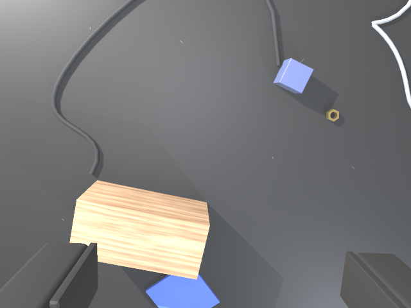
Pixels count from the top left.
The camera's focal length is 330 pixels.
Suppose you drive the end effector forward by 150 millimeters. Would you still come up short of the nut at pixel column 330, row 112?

Yes.

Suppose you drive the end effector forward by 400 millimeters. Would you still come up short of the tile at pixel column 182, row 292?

No.

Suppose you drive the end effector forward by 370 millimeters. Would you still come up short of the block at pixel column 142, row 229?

No.

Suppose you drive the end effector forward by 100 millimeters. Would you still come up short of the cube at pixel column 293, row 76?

Yes.

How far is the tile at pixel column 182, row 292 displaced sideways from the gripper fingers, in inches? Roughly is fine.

Left by 1 inch.

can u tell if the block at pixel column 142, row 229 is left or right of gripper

Left.

